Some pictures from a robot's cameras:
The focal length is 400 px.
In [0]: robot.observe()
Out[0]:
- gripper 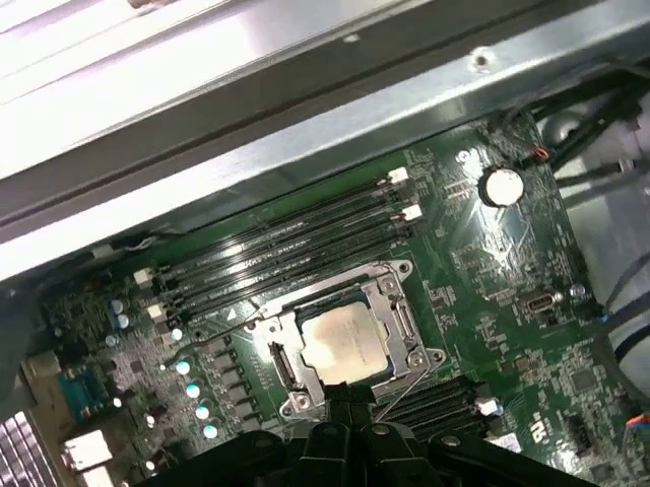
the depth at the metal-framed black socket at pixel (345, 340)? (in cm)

~22.7 centimeters

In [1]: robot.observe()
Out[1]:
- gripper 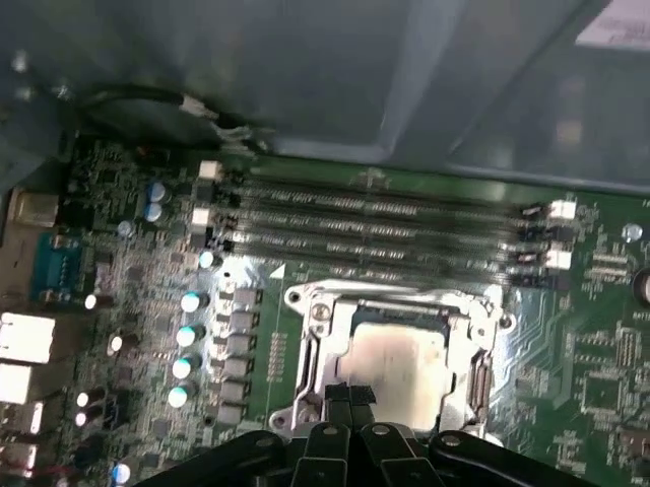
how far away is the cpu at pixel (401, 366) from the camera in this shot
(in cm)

~17.2 centimeters

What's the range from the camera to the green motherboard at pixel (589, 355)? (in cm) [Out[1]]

~17.7 centimeters

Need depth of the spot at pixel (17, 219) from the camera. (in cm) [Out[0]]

~8.2 centimeters

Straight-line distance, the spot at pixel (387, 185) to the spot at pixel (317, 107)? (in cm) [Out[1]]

~5.9 centimeters

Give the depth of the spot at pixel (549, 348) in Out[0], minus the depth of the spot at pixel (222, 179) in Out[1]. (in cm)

5.8 centimeters

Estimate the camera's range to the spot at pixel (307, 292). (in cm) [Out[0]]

~23.2 centimeters

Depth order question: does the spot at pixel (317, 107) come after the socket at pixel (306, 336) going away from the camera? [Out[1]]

no

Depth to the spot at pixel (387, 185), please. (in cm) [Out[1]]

~18.3 centimeters

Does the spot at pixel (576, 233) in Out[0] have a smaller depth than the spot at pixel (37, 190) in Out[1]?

no

